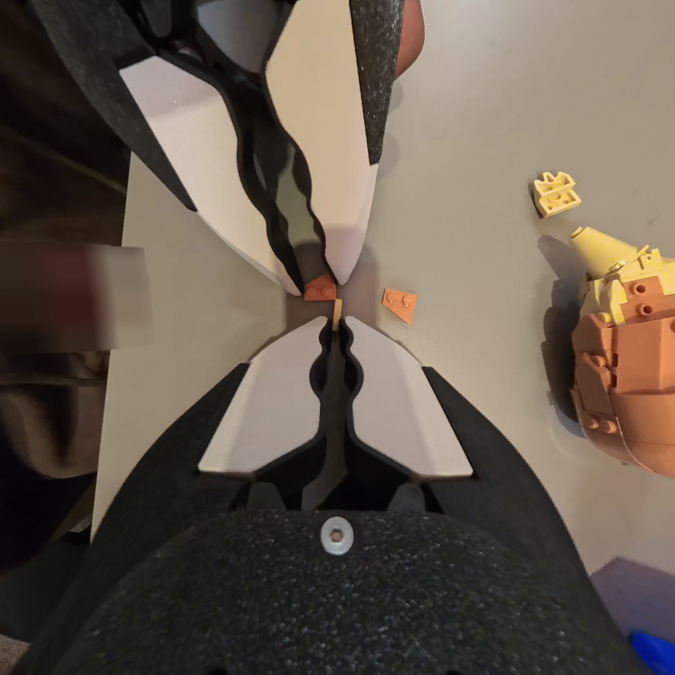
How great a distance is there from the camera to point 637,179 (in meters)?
0.137

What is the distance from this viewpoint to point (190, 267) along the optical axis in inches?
6.13

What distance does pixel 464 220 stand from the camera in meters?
0.144

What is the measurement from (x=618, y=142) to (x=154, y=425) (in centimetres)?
27.7

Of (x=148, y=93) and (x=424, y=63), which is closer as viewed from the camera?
(x=148, y=93)

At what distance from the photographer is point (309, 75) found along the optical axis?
0.080 meters

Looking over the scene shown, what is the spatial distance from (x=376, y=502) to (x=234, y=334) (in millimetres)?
114

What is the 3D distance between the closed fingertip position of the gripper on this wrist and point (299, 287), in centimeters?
2.6

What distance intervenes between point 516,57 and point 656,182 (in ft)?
0.302

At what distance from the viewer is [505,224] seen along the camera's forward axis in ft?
0.466

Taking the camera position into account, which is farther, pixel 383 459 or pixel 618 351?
pixel 618 351

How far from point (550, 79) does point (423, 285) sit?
0.394 ft

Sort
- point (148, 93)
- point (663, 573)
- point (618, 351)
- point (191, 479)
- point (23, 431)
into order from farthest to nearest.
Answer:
point (23, 431) > point (663, 573) > point (618, 351) > point (148, 93) > point (191, 479)

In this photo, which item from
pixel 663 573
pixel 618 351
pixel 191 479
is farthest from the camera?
pixel 663 573

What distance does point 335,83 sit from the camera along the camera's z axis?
3.21 inches

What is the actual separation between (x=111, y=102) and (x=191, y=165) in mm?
25

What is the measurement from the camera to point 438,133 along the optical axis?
0.146 metres

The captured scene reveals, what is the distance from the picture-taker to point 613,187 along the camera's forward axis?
0.452 ft

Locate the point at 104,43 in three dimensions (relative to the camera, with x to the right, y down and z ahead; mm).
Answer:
(-63, -79, 77)

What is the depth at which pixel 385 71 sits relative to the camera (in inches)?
3.14

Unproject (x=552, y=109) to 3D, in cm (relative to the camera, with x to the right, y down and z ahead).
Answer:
(10.7, -11.4, 14.1)

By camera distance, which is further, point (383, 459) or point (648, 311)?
point (648, 311)

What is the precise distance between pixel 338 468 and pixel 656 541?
151mm

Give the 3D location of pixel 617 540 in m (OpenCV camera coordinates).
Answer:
(0.131, 0.095, 0.133)

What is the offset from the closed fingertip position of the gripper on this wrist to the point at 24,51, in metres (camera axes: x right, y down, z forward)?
(-0.163, -0.141, 0.003)

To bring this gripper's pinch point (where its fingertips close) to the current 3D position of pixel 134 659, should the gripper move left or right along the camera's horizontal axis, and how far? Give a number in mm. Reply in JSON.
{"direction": "left", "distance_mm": 26}

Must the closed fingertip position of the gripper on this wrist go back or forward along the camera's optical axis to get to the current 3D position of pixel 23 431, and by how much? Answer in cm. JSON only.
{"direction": "forward", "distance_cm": 2.3}
